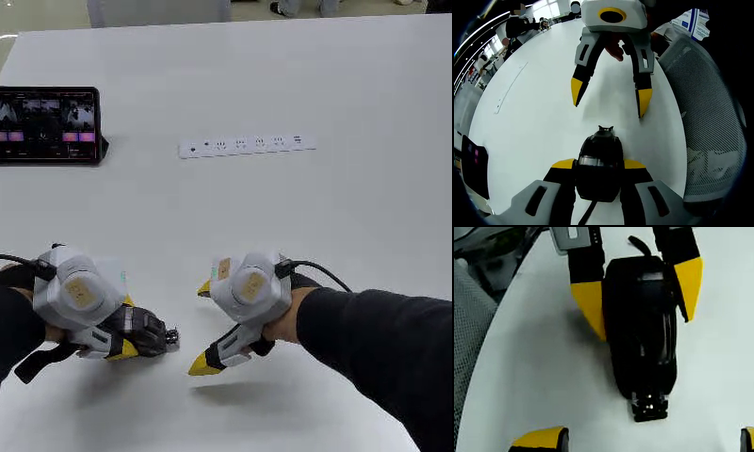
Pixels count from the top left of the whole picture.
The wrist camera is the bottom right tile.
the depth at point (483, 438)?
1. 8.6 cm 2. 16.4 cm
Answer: 2
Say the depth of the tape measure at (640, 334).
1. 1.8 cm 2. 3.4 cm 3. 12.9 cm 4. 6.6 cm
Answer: 3
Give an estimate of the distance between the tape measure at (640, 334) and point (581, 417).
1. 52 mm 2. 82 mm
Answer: 2
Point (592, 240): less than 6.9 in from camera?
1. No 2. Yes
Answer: 2
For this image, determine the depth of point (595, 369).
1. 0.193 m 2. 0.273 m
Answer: 1
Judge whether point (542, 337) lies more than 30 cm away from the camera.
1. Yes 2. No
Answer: 2
